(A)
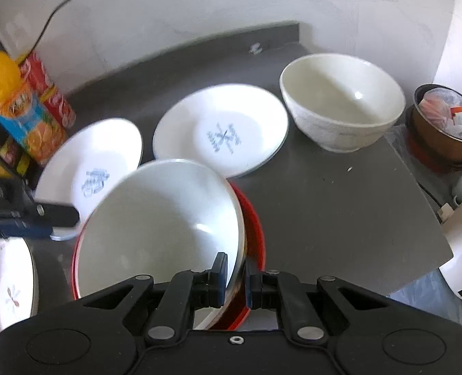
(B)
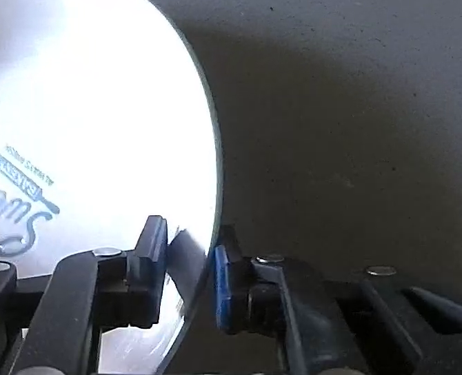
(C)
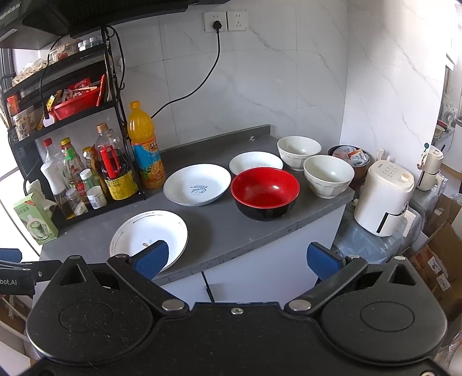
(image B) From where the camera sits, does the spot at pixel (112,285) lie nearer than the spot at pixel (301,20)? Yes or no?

yes

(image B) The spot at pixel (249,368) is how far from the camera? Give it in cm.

17.6 centimeters

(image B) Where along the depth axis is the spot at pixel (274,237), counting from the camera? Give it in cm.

19.5 centimeters

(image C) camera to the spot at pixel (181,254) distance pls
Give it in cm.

46.1 centimeters

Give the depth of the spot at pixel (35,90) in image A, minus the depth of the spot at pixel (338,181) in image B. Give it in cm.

16.0 centimeters

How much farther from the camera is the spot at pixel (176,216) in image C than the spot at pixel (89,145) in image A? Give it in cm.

14.5 centimeters

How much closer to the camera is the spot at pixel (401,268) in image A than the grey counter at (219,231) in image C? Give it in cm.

30.6 centimeters

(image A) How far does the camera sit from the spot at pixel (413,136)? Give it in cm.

52.8 centimeters

